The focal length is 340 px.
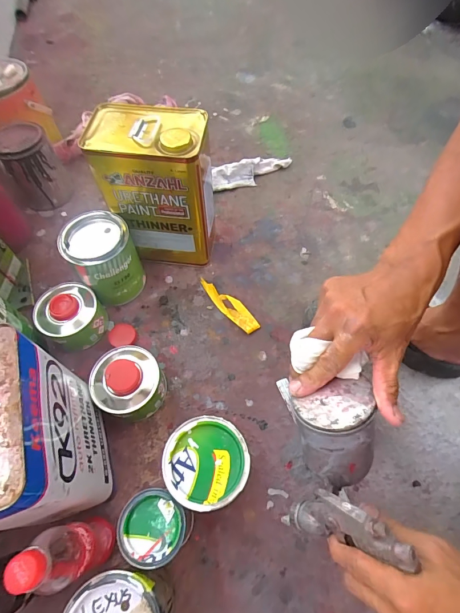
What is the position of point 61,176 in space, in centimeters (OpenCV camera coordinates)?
(-37.4, -29.0, 76.4)

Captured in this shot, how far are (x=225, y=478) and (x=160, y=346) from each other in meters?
0.265

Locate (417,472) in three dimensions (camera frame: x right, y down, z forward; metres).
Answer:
(0.272, 0.242, 0.499)

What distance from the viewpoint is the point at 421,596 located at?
0.278 m

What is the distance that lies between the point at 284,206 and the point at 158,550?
0.642 meters

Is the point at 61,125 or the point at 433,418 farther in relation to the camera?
the point at 61,125

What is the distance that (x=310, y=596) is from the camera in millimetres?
433

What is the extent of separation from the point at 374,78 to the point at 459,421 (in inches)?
35.82

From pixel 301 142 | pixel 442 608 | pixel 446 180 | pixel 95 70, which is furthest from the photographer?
pixel 95 70

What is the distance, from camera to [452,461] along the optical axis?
1.644 ft

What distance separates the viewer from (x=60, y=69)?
1.095 metres

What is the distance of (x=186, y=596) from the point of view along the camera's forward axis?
43.5cm

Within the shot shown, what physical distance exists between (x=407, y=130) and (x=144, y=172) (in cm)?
73.6

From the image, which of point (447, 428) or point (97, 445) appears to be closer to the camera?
point (97, 445)

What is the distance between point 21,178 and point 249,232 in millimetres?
482

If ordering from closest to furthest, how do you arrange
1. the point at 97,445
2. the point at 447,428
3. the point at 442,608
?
the point at 442,608 → the point at 97,445 → the point at 447,428

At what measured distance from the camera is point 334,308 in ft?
1.079

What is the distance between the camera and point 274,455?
51.6 centimetres

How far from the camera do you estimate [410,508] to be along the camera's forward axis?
478mm

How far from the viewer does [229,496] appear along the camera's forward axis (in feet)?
1.280

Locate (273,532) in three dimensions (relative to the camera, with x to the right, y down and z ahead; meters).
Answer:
(0.059, 0.307, 0.466)

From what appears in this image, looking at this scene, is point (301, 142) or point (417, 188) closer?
point (417, 188)

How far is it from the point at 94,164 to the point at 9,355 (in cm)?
30.4
